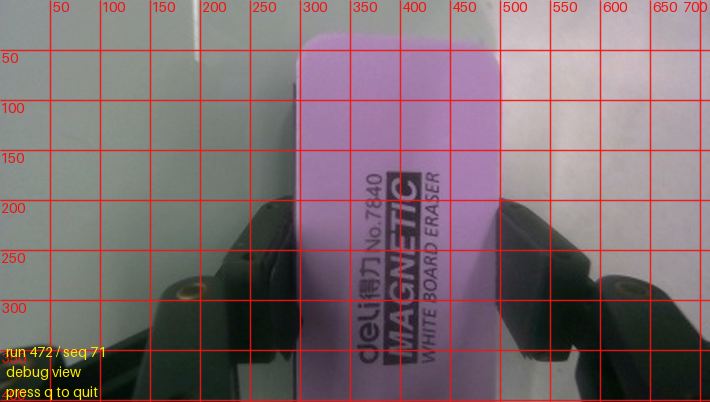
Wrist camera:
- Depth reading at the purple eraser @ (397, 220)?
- About 7.8 cm from the camera.
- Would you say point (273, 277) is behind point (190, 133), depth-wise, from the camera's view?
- Nope.
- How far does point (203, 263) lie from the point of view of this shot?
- Around 14.3 cm.
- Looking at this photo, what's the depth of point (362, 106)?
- The depth is 8.0 cm.
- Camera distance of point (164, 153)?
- Depth: 14.8 cm.
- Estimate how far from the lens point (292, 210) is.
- Looks like 8.8 cm.
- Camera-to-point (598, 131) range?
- 16.5 cm, roughly.
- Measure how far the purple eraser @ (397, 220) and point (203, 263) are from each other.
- I get 9.7 cm.
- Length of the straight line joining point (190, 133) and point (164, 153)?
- Looks like 1.3 cm.
